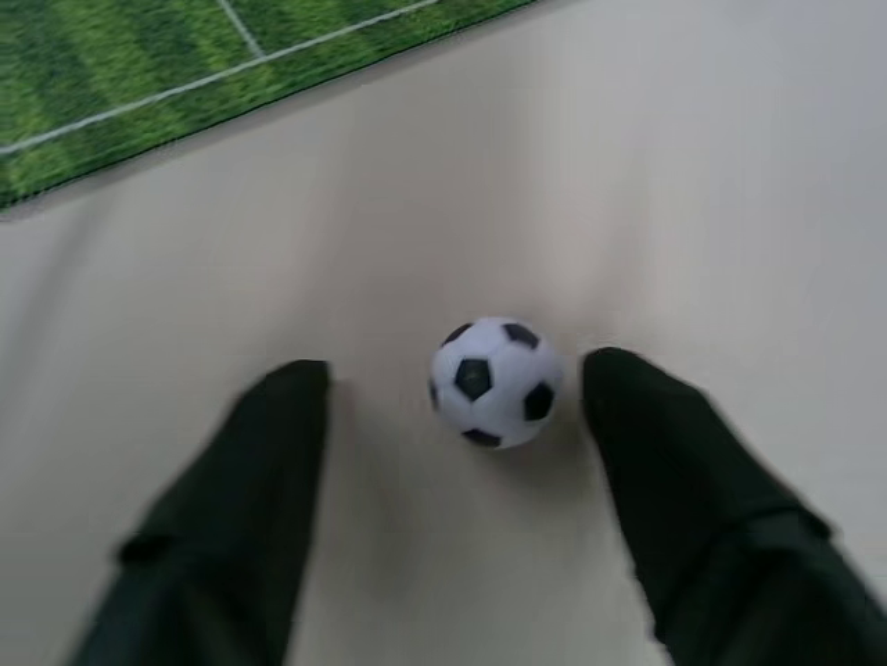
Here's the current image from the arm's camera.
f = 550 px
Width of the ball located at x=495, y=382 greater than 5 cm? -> no
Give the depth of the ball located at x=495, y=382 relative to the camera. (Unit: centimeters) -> 9.3 cm
